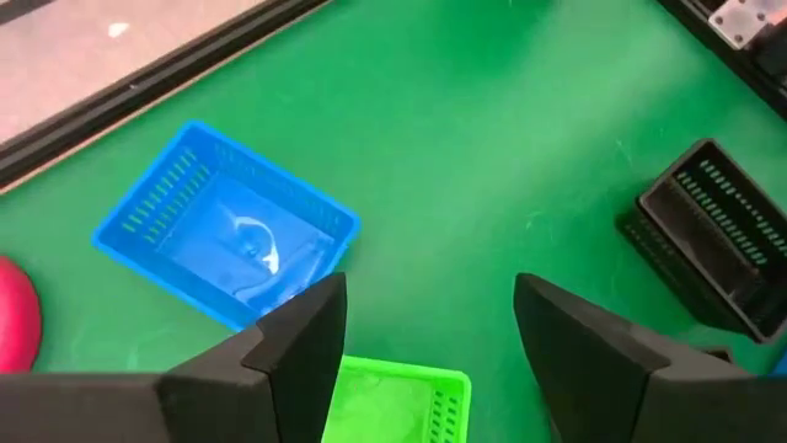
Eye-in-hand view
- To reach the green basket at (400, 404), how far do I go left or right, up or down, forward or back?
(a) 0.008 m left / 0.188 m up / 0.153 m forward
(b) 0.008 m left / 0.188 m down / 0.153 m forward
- b
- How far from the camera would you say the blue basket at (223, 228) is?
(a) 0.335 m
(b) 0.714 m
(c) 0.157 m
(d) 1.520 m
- a
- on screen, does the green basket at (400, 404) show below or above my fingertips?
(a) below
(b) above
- a
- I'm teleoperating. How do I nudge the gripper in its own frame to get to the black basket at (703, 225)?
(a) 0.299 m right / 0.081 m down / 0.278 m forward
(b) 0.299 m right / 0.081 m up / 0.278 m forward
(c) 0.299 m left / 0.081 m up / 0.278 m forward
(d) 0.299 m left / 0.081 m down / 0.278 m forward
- a
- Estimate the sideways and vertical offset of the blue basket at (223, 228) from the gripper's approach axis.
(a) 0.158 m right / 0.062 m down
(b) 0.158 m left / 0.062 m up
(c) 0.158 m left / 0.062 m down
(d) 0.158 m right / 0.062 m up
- c
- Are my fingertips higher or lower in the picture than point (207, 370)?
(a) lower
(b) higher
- b
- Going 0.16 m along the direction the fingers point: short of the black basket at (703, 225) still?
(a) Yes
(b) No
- a
